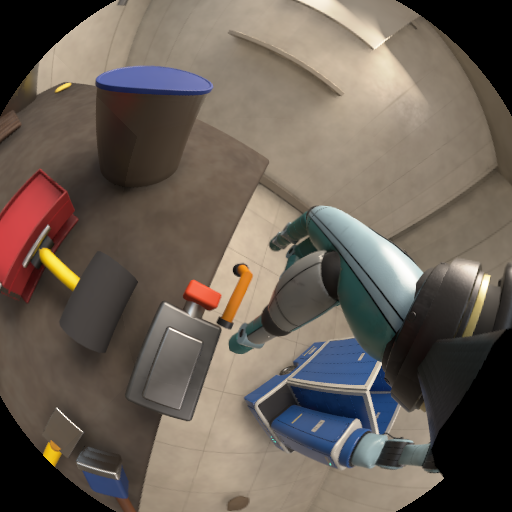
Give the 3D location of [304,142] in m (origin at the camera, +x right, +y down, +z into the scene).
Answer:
(0.414, -0.968, 1.244)

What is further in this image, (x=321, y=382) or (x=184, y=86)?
(x=321, y=382)

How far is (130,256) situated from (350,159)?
1.662 m

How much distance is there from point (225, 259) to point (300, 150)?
112.8 centimetres

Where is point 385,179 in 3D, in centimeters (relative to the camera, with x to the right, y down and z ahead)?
(121.6, -71.8, 122.6)

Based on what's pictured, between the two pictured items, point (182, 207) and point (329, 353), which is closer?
point (182, 207)

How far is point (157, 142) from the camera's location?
0.720ft

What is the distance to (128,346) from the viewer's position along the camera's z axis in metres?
0.184

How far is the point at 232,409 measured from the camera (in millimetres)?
751

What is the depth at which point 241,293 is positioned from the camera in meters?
0.224

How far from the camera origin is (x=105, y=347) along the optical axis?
0.138 meters

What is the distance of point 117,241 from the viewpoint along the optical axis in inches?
9.15

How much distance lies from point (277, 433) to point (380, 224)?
2.110m

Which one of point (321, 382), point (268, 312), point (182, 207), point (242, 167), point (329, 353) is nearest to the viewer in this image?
point (268, 312)

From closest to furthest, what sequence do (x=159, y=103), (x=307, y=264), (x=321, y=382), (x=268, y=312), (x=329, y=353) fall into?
(x=307, y=264) → (x=268, y=312) → (x=159, y=103) → (x=321, y=382) → (x=329, y=353)

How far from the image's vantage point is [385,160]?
3.577ft

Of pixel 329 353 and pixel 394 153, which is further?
pixel 394 153

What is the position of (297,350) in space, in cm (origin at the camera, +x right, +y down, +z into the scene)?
(30.6, 69.8, 114.5)

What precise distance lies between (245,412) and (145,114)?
131.5 centimetres

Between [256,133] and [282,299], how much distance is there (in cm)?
161.6

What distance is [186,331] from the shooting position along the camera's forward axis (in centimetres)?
17.1

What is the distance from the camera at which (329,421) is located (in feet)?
1.575

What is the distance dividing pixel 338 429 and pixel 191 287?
0.820 metres
